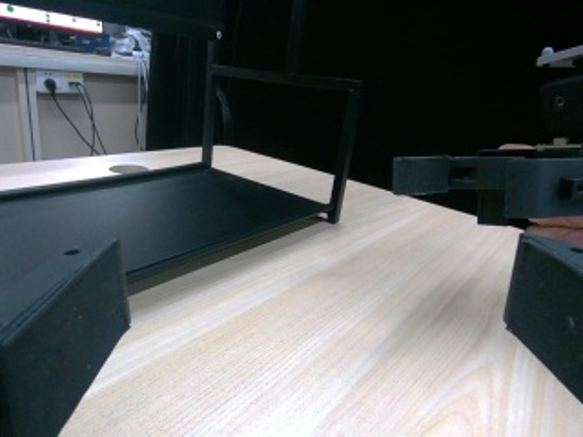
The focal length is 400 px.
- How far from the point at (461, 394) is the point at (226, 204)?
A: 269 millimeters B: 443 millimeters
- A
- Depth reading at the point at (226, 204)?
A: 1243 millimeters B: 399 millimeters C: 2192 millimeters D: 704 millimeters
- B
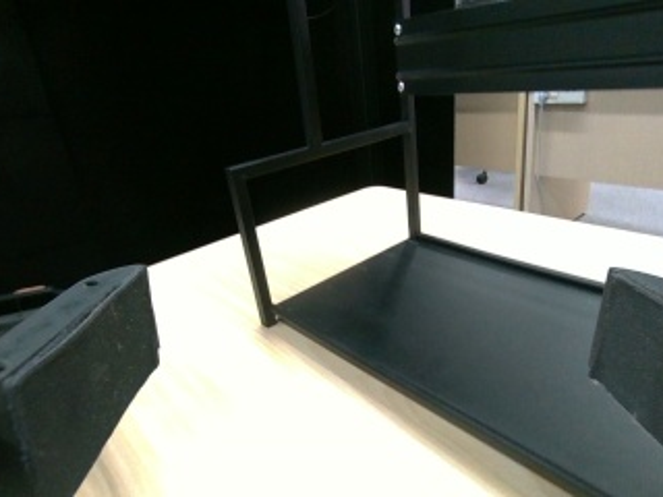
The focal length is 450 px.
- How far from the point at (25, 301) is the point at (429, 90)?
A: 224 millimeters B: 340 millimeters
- B
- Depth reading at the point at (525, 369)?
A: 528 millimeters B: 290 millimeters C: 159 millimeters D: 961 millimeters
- B
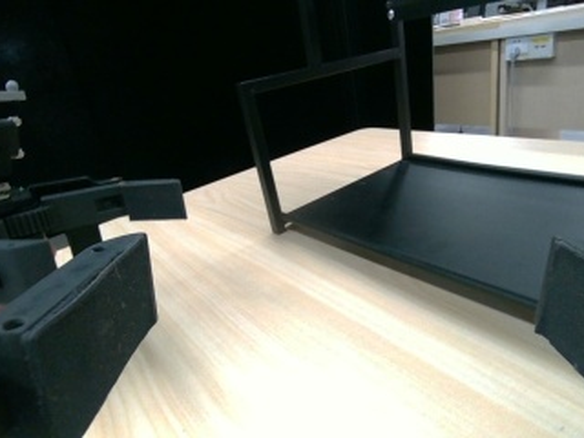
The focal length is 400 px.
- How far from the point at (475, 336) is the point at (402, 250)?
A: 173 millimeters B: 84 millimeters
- B
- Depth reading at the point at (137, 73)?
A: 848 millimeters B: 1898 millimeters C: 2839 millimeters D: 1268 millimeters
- D
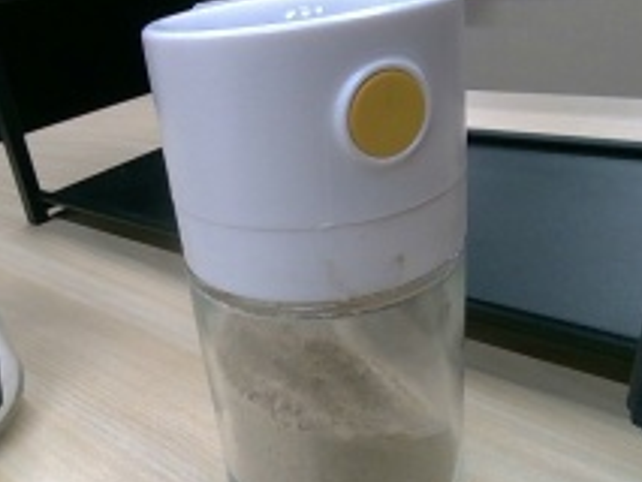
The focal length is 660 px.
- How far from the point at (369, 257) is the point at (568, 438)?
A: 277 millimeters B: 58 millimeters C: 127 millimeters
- C
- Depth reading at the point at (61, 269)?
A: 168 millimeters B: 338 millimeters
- B
